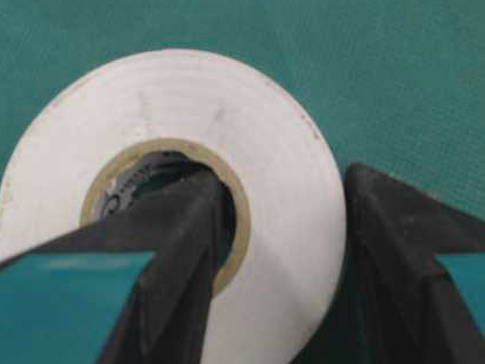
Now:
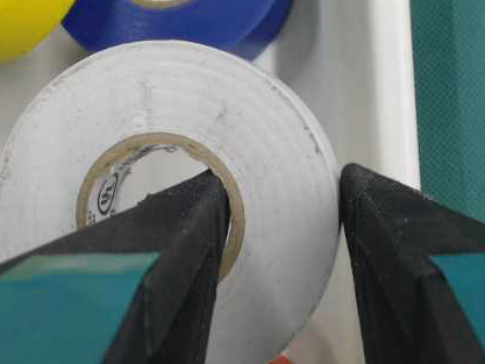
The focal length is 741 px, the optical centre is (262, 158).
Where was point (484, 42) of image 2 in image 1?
out of view
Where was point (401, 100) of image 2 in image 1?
out of view
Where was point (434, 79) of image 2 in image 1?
out of view
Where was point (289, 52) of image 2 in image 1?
out of view
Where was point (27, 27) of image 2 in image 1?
out of view
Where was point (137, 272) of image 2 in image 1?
on the gripper
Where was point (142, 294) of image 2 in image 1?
on the gripper
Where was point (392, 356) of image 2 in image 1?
on the gripper
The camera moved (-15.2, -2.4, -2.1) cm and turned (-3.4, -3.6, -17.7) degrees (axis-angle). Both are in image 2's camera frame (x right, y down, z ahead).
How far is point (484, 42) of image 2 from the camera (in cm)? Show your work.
Match in image 1: out of view, so can't triangulate
Estimated depth: about 21.6 cm
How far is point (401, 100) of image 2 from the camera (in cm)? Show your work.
Match in image 1: out of view, so can't triangulate
Estimated depth: about 17.6 cm
